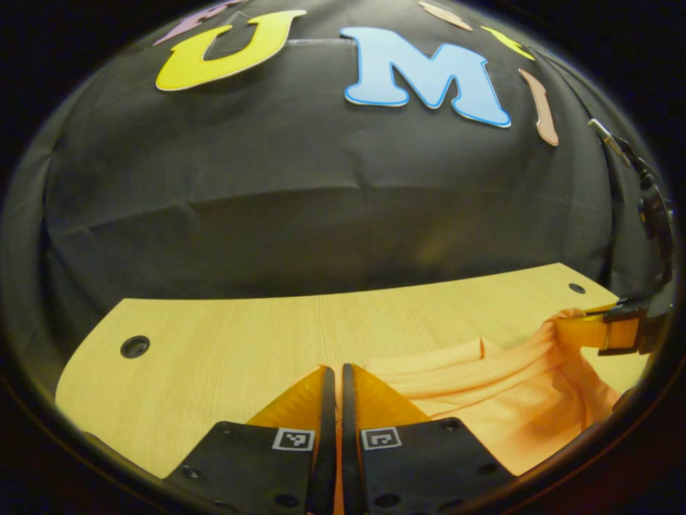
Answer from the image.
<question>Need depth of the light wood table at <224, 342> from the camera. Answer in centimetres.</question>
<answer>It's roughly 24.5 centimetres from the lens.</answer>
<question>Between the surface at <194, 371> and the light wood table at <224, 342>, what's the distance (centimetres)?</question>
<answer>About 6.3 centimetres, straight-line.</answer>
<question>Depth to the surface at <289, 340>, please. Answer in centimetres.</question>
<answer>Roughly 25.8 centimetres.</answer>
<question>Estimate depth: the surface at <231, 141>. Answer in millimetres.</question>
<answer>I'd say 312 millimetres.</answer>
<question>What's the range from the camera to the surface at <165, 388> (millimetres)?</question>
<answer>The depth is 154 millimetres.</answer>
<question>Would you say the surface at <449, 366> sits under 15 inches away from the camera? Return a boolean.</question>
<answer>True</answer>
